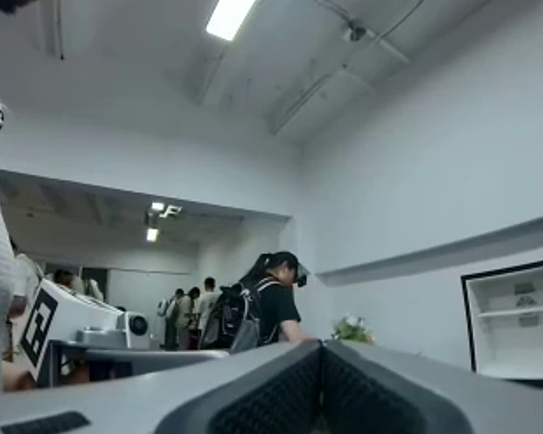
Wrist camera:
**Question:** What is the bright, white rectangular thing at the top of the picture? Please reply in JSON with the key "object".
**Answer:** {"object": "ceiling light"}

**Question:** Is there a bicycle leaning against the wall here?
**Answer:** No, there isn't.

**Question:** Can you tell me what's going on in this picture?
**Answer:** In a white-walled room, a person in dark clothes with a backpack and a cap leans over near some flowers, while other people stand in the background and gripper jaws fill the foreground.

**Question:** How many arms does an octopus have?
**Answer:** An octopus has eight arms.

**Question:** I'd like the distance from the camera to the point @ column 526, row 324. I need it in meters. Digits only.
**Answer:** 0.78

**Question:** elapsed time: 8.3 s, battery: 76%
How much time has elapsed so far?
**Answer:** The elapsed time is 8.3 s.

